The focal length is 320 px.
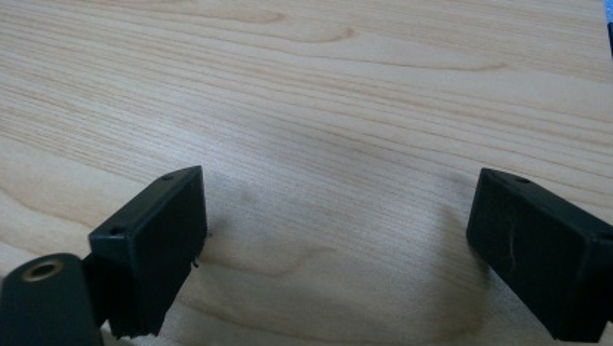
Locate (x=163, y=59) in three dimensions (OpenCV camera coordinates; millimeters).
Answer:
(-62, -49, 137)

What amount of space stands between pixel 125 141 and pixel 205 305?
7.0cm

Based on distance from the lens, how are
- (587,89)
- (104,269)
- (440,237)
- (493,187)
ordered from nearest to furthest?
(104,269), (493,187), (440,237), (587,89)

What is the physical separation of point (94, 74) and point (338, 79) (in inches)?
4.03

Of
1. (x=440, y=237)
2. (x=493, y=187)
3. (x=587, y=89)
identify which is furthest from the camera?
(x=587, y=89)

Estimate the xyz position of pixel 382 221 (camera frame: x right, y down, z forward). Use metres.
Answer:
(0.026, 0.016, 0.109)

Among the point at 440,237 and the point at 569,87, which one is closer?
the point at 440,237

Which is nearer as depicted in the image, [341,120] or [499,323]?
[499,323]

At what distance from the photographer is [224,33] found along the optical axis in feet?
0.47

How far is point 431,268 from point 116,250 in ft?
0.29

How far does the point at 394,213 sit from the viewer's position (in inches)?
4.32

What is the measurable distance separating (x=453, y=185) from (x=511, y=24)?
3.50 inches

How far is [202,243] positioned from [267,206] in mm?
24

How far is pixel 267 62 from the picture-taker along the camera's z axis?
0.14 m

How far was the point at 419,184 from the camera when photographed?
11.4 centimetres

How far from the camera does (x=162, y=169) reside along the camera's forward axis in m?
0.12

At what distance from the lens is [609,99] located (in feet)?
0.42

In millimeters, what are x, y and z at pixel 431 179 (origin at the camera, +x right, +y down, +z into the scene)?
(44, 2, 115)

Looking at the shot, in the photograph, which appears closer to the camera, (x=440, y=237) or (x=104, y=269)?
(x=104, y=269)

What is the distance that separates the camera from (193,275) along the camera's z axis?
0.10m

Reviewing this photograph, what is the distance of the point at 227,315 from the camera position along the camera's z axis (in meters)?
0.10

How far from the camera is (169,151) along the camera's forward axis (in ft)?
0.40

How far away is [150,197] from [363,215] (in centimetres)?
6.6
